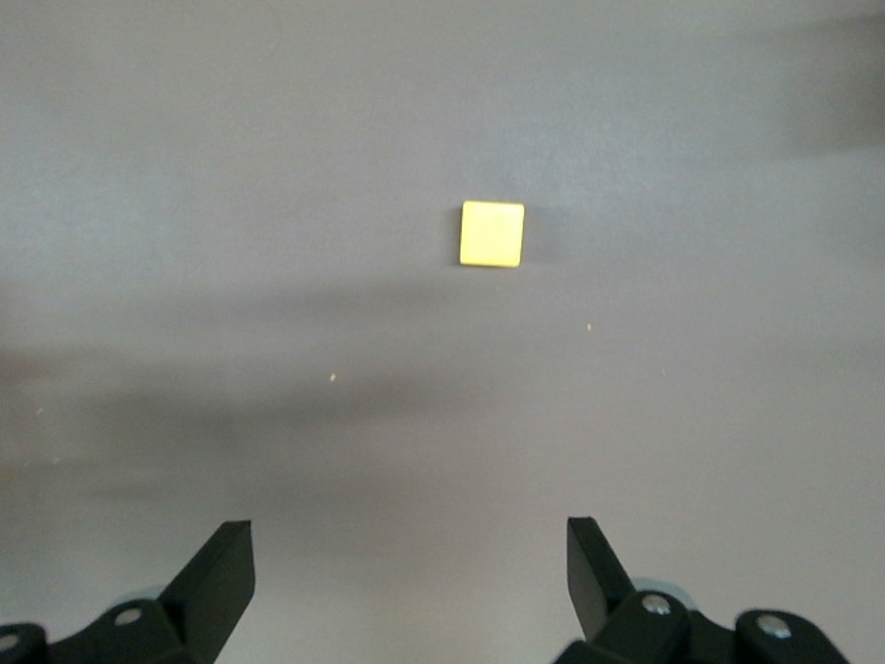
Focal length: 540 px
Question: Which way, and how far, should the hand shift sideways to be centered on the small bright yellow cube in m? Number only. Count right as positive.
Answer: 0.049

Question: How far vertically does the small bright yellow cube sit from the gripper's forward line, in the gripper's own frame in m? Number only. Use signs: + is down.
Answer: -0.116

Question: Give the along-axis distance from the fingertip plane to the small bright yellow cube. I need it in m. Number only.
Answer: 0.283

